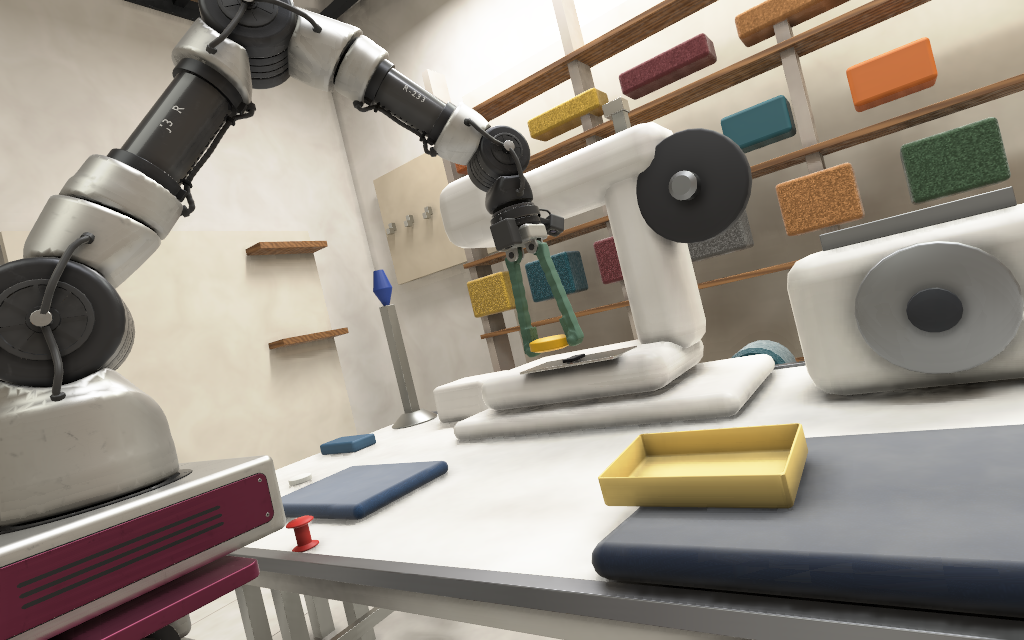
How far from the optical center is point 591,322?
384.8 cm

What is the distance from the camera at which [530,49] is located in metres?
4.107

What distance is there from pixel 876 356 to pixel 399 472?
0.886 metres

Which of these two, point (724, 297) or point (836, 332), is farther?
point (724, 297)

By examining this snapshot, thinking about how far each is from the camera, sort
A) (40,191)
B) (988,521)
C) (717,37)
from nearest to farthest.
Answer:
(988,521) → (717,37) → (40,191)

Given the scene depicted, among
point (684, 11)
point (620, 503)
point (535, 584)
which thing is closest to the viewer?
point (535, 584)

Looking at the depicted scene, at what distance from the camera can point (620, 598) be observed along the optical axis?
19.14 inches

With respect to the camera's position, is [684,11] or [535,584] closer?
[535,584]

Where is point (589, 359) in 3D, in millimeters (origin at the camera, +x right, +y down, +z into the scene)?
(171, 87, 1203)

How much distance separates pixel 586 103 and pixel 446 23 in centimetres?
209.4

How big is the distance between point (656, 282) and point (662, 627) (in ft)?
2.803

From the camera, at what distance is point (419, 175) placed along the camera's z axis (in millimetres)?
4744

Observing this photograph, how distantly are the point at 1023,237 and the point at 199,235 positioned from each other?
4408mm

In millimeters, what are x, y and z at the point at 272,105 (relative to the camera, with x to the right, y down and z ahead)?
(-2124, -1902, 4840)

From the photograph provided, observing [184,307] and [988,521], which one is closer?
[988,521]

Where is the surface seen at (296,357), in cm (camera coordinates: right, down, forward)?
(-173.5, 30.2, 439.4)

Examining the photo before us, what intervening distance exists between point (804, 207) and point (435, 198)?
9.768 feet

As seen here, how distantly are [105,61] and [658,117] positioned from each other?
380.9cm

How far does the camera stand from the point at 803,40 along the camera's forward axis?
2485 mm

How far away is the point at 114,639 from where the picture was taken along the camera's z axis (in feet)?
1.369

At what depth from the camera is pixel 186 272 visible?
12.617ft

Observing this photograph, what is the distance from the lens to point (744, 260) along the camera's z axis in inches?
126.88

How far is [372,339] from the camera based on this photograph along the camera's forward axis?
5219mm
